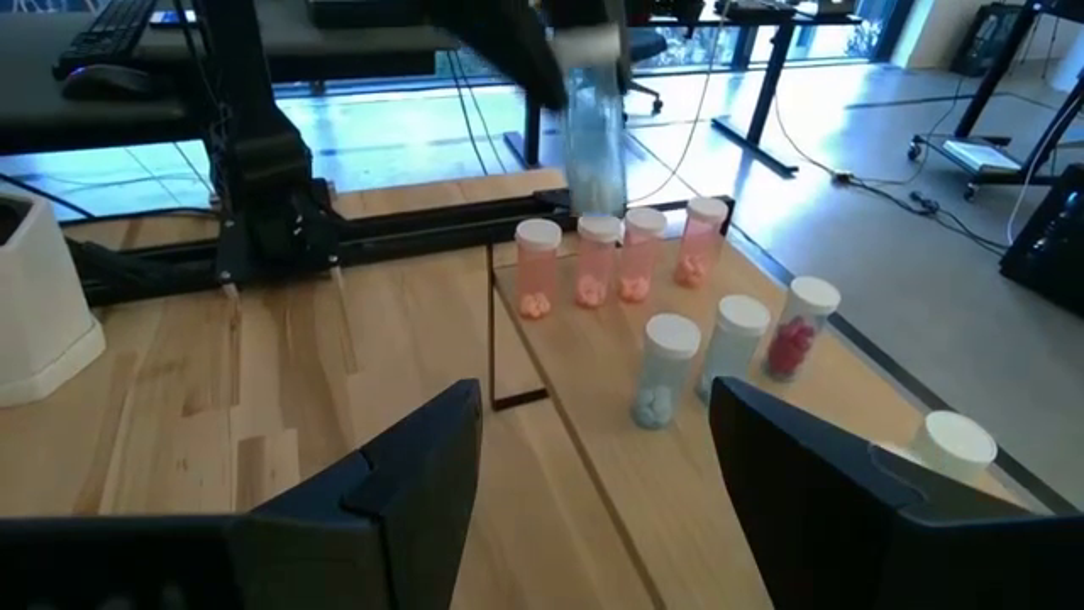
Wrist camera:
Can I get the width of the white round cap located at (671, 329)? [meters] Just the number.
0.026
What distance separates the white round cap located at (671, 329) from the camera? [meters] Just the number.
0.269
